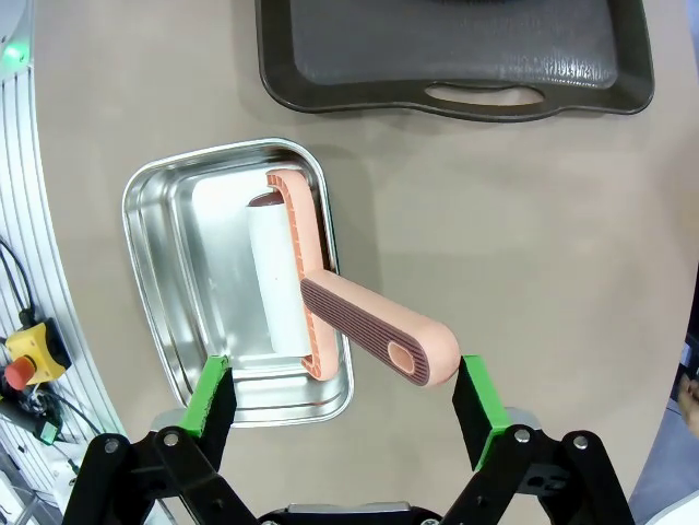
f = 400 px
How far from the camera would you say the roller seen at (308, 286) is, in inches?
8.4
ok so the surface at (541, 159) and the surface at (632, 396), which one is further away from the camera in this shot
surface at (632, 396)
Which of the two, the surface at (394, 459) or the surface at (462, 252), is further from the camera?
surface at (394, 459)
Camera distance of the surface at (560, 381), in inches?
12.3
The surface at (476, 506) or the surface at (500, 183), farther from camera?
surface at (500, 183)
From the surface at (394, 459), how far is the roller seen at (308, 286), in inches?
8.4
